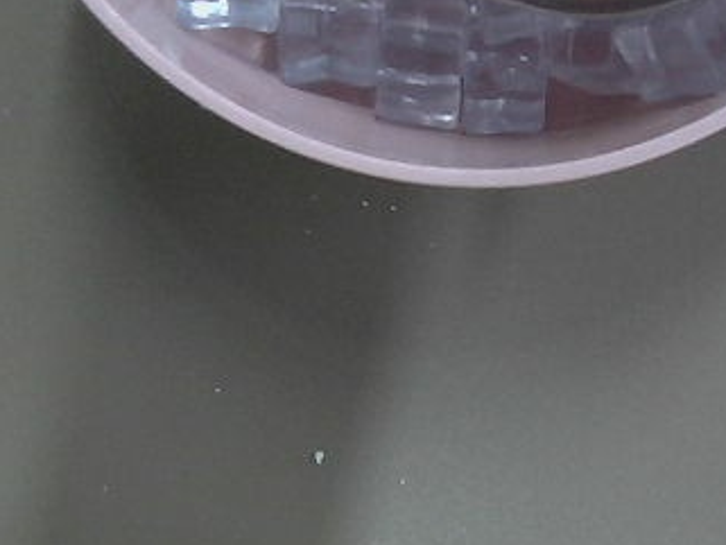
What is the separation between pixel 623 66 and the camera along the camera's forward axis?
0.766 ft

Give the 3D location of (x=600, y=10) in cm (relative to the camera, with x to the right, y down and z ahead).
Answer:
(4.8, -5.3, 21.1)

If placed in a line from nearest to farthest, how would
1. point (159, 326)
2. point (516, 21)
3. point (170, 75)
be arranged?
1. point (170, 75)
2. point (516, 21)
3. point (159, 326)

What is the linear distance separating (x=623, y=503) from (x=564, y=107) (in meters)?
0.119

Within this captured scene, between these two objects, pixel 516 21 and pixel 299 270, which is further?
pixel 299 270

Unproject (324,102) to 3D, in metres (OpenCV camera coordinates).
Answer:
(-0.009, -0.040, 0.251)

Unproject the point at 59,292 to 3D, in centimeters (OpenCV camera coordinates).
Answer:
(-8.6, 0.6, 31.5)

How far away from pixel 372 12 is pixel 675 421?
0.141m

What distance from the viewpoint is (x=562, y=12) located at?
0.215m

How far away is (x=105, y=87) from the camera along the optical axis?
31.2 centimetres

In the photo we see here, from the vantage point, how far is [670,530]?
0.955 feet

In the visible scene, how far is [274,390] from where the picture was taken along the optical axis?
307mm

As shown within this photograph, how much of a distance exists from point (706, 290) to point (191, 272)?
14.8 centimetres

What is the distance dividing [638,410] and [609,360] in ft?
0.055

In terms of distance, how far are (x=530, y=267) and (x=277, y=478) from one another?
0.096 meters

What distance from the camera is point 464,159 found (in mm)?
214

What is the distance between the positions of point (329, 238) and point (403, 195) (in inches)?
0.97

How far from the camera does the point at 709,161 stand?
11.29 inches

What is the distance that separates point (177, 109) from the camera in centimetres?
30.9

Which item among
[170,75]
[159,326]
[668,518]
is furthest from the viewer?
[159,326]

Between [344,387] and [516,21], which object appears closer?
[516,21]

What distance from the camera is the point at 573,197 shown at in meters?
0.293

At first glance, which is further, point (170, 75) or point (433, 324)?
point (433, 324)
